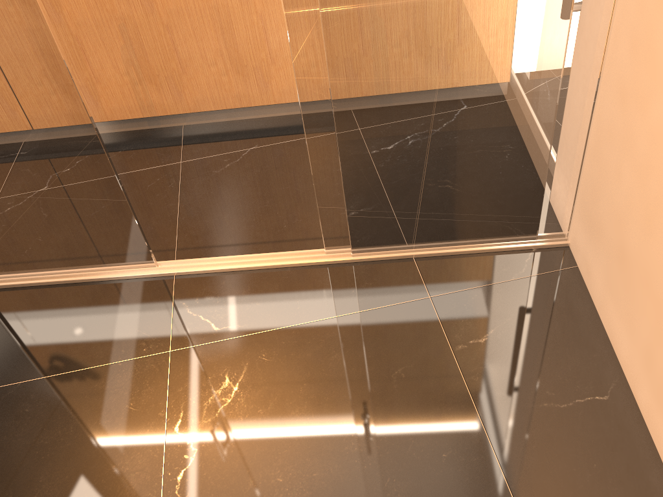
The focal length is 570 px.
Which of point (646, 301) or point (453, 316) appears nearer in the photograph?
point (646, 301)

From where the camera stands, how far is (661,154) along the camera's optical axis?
58.9 inches

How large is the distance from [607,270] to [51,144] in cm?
200

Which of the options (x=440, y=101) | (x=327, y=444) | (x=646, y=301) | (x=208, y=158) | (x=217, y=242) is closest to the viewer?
(x=646, y=301)

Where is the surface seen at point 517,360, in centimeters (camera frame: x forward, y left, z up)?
(193, -63, -38)

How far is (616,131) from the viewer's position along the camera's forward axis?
1.76 metres

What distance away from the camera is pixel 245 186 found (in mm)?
2899

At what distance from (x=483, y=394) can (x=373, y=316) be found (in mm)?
500

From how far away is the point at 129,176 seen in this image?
10.2 ft

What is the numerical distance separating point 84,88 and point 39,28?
1.54 metres

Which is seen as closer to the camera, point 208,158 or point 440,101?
point 440,101

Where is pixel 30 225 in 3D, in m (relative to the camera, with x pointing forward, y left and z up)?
(2.34, 1.23, 0.09)

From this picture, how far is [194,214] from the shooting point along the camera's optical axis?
277cm

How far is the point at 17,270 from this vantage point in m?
2.52

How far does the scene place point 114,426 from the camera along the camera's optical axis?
1.93 m

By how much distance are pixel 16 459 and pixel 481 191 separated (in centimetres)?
185

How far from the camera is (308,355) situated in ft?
6.74

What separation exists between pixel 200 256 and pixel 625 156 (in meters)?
1.70

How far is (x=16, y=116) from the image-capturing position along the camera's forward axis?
6.59ft

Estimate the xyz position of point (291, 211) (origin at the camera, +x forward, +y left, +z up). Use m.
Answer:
(2.69, 0.19, 0.17)

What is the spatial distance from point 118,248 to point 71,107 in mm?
659

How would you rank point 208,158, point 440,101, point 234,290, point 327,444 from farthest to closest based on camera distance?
point 208,158 → point 234,290 → point 440,101 → point 327,444

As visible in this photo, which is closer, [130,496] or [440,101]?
[130,496]
